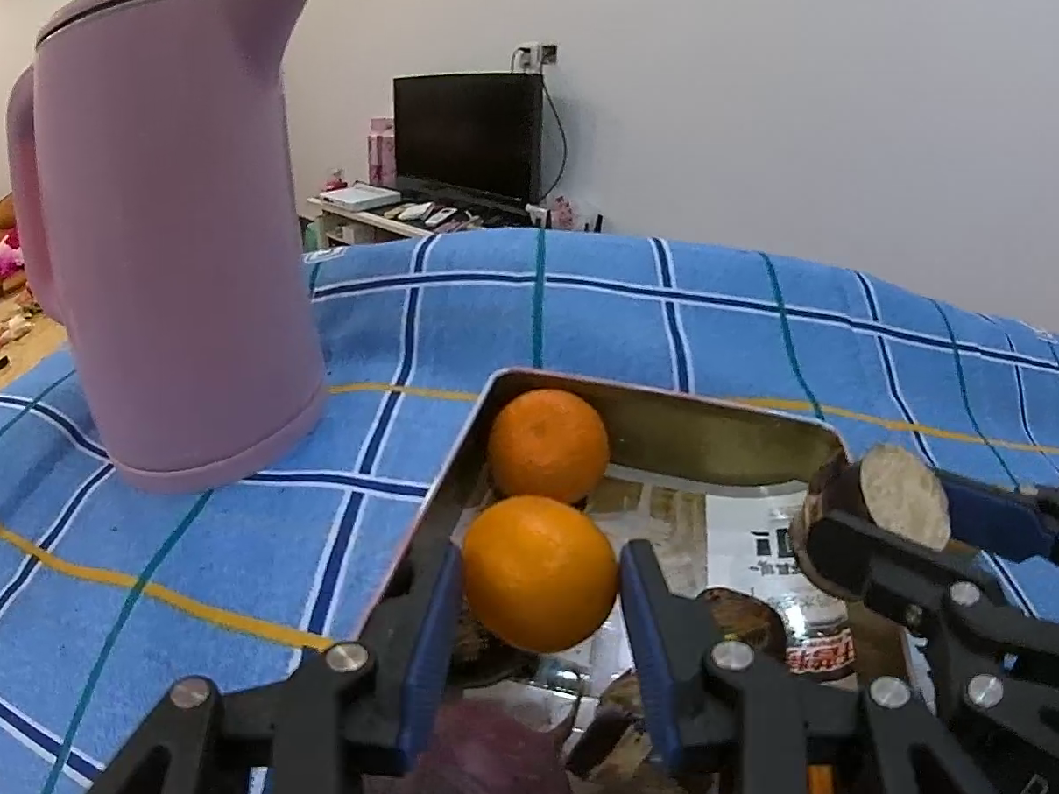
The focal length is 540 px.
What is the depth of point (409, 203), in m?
1.943
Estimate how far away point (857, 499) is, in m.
0.117
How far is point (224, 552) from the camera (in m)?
0.185
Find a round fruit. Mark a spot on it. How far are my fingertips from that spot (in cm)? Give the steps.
Where the fingertips would meet: pixel (540, 559), depth ≈ 13.1 cm
Round fruit: pixel (538, 565), depth ≈ 11.3 cm
Ahead = object depth - fingertip depth = 11.3 - 13.1 = -1.8 cm
Right of the fingertips ≈ 0.0 cm
Down from the fingertips ≈ -0.3 cm
Total distance = sqrt(ahead^2 + right^2 + down^2) = sqrt((-1.8)^2 + 0.0^2 + (-0.3)^2) = 1.8 cm
